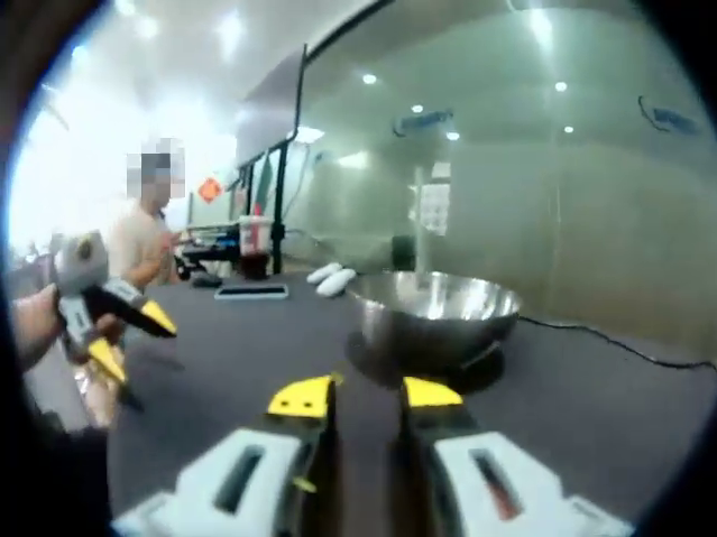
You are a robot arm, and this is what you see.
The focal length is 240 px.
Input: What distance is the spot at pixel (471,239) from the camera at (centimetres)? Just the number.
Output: 60.0
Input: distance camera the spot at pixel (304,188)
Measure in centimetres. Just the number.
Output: 133.0
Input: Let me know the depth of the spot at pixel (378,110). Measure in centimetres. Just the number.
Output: 80.9
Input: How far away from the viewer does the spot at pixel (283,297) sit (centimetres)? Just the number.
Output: 49.2
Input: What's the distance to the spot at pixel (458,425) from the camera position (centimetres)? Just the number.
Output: 6.1
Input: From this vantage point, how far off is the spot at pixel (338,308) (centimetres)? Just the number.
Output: 45.2
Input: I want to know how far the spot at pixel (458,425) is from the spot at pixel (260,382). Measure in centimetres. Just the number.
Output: 20.2
